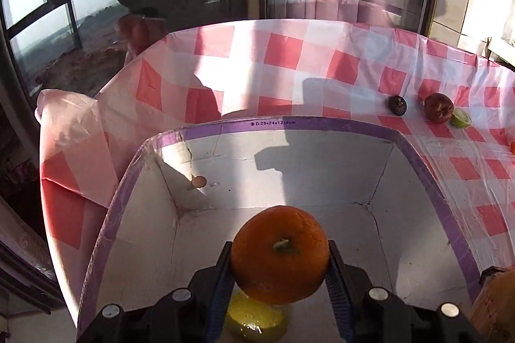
Trimming the picture from its left side, which would disappear sooner: the orange fruit at pixel (281, 248) or the small dark fruit at pixel (397, 104)? Answer in JSON. -> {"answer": "the orange fruit"}
Were both items moved onto the same ray from the camera without changing their distances, which would be the occluder, the orange fruit at pixel (281, 248) or the small dark fruit at pixel (397, 104)? Answer in JSON. -> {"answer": "the orange fruit"}
If y counts upward from the bottom of the image, does min(y of the cut green fruit at pixel (461, 120), y of the orange fruit at pixel (281, 248)) equal the y of the cut green fruit at pixel (461, 120)? Answer in JSON. -> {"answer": "no"}
Suppose you tipped the photo onto its side so its top edge faced right. Which of the small dark fruit at pixel (397, 104) or the orange fruit at pixel (281, 248) would sit nearer the right edge? Answer in JSON. -> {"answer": "the small dark fruit"}
Suppose a bug flipped the camera feed horizontally. Would the cut green fruit at pixel (461, 120) then show up to the left or right of the orange fruit at pixel (281, 248)? Answer in JSON. -> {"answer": "left"}
